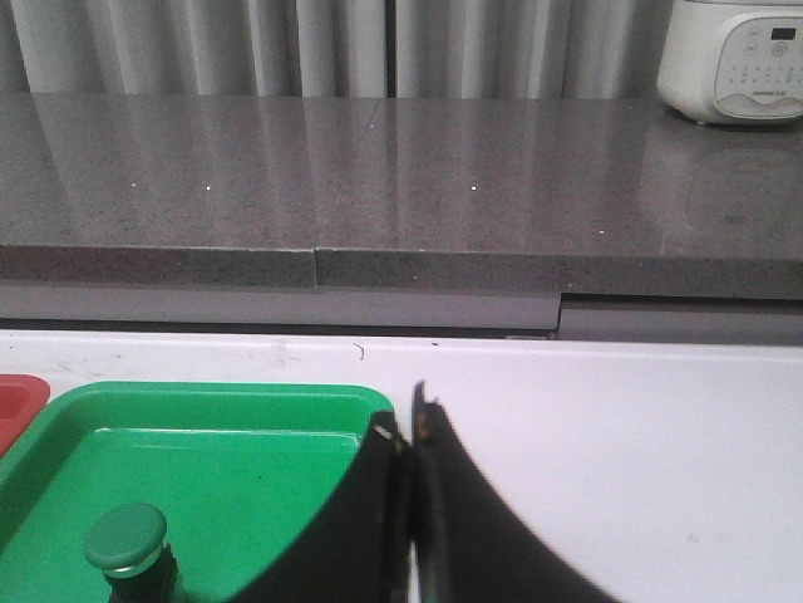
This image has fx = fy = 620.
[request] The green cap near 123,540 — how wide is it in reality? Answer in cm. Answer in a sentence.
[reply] The breadth of the green cap near 123,540 is about 3.6 cm.
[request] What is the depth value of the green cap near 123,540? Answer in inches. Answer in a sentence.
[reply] The camera is separated from the green cap near 123,540 by 11.8 in.
